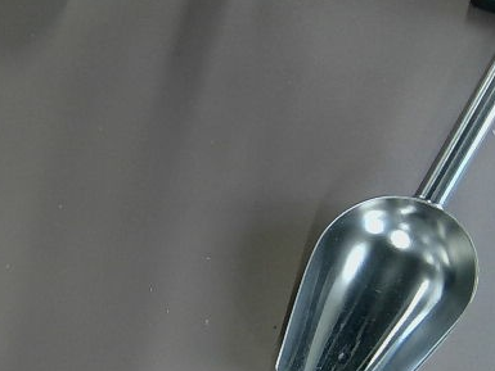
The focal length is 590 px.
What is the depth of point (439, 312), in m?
0.359
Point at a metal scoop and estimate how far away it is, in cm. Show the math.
Location: (391, 271)
Edges: (375, 197), (476, 281)
Size in the image = √((476 - 375)² + (281 - 197)²) = 131 px
Physical size ≈ 7.6 cm
Depth = focal length · physical size / size in the image = 590 · 7.6 / 131 = 34.2 cm
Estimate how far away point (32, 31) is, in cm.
39.9
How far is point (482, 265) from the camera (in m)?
0.389
